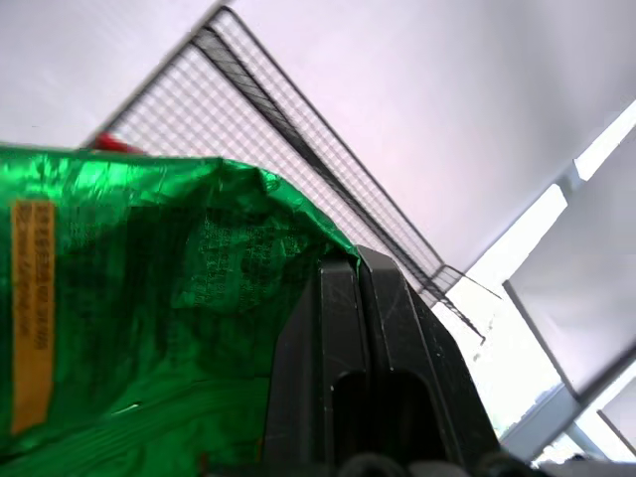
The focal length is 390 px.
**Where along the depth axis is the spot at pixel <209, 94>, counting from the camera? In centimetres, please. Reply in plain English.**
Relative to the camera, the spot at pixel <209, 94> sits at a depth of 66.9 cm.

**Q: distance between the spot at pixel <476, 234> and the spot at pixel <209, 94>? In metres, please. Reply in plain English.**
Measured in 3D, the distance from the spot at pixel <476, 234> to the spot at pixel <209, 94> is 0.758 m.

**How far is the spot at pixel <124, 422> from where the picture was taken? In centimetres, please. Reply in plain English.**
The depth of the spot at pixel <124, 422> is 11.0 cm.

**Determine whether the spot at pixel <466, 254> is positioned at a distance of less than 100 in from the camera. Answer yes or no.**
yes

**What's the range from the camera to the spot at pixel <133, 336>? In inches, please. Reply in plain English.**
The distance between the lens and the spot at pixel <133, 336> is 4.2 in.

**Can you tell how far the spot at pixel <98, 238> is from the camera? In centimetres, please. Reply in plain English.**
The distance between the lens and the spot at pixel <98, 238> is 9.2 cm.

